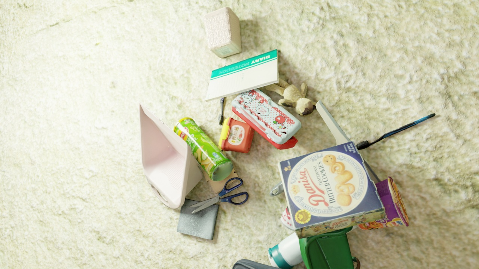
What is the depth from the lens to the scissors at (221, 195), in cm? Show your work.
Edges: (189, 206), (248, 195)
Physical size across the view ≈ 16.4 cm
Apparent size = √((248 − 189)² + (206 − 195)²) = 60 px
Focal length ≈ 340 px
Distance = focal length × physical size / apparent size = 340 × 16.4 / 60 = 92.9 cm
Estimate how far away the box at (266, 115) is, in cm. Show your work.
Edges: (238, 94), (297, 142)
Physical size across the view ≈ 19.5 cm
Apparent size = √((297 − 238)² + (142 − 94)²) = 76 px
Distance = focal length × physical size / apparent size = 340 × 19.5 / 76 = 87.2 cm
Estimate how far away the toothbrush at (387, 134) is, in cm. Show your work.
Edges: (356, 147), (433, 116)
Physical size across the view ≈ 19.6 cm
Apparent size = √((433 − 356)² + (147 − 116)²) = 83 px
Distance = focal length × physical size / apparent size = 340 × 19.6 / 83 = 80.3 cm
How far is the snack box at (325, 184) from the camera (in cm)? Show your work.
Edges: (287, 205), (374, 183)
Physical size across the view ≈ 19.4 cm
Apparent size = √((374 − 287)² + (205 − 183)²) = 90 px
Distance = focal length × physical size / apparent size = 340 × 19.4 / 90 = 73.3 cm
